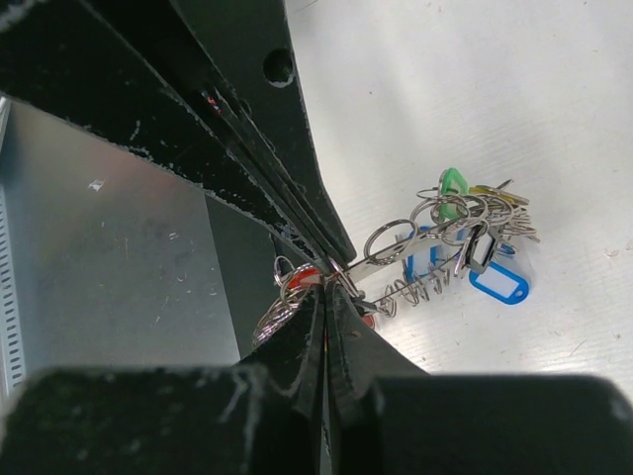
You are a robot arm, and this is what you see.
- Could you tell me how far apart the spot at pixel (452, 380) and the spot at pixel (192, 100) really are?
A. 3.2 inches
B. 1.7 inches
- A.
- Tell me the distance between the camera and the spot at pixel (500, 276).
A. 3.6 inches
B. 12.0 inches
C. 1.9 inches
D. 6.5 inches
- B.
- Give the depth of the spot at pixel (159, 302) relative to the camera.
A. 29.1 inches
B. 18.0 inches
C. 47.1 inches
D. 76.2 inches
- B.
- The spot at pixel (143, 145) is how far from the camera?
A. 1.6 inches
B. 3.6 inches
C. 2.4 inches
- B.
